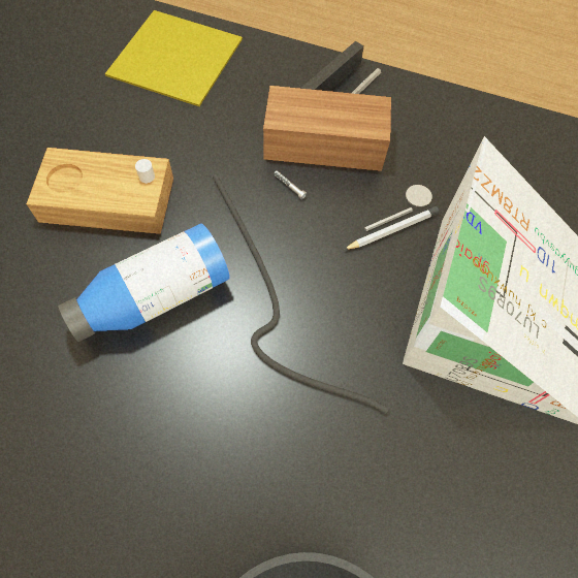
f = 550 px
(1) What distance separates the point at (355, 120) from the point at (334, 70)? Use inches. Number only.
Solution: 3.3
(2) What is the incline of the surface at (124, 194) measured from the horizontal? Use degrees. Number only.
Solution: 0
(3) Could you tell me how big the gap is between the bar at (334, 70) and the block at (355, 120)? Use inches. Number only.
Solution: 0.3
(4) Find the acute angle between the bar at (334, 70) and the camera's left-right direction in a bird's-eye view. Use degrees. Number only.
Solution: 50
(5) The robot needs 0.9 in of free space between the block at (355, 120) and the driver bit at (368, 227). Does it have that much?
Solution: yes
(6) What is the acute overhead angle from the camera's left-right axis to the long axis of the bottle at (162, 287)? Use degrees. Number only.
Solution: 31
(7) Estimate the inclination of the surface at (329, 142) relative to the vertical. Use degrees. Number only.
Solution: 0
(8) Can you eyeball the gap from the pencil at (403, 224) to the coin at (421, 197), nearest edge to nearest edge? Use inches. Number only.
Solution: 0.2
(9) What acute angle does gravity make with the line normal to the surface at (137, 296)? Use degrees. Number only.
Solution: 40
